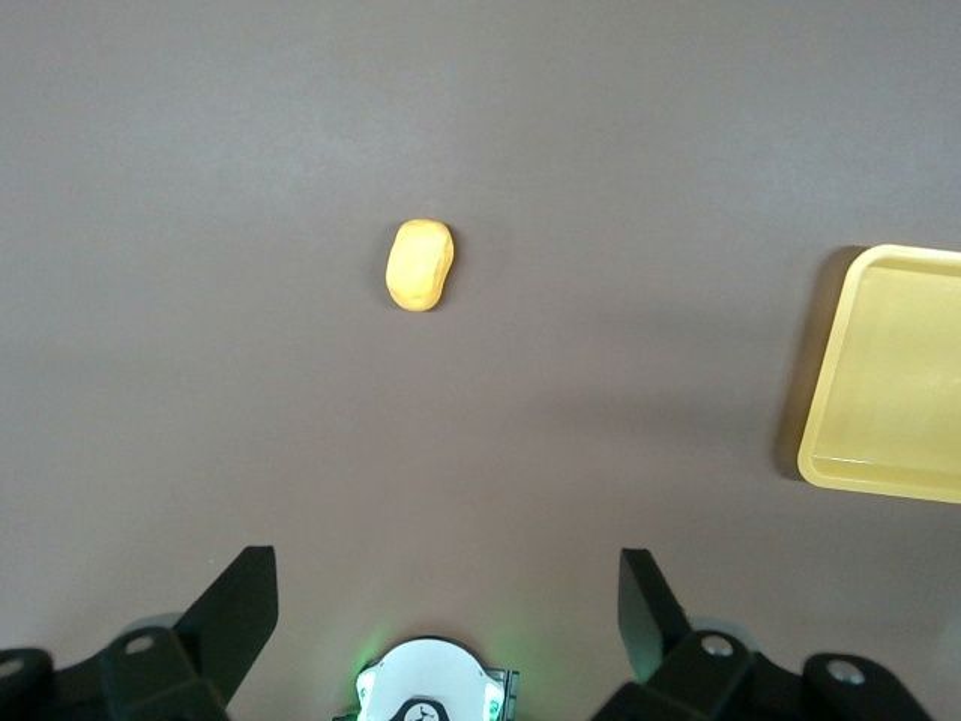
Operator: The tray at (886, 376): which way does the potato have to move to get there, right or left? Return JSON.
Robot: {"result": "right"}
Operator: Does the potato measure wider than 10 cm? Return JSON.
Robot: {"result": false}
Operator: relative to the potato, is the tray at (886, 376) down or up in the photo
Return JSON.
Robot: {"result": "down"}
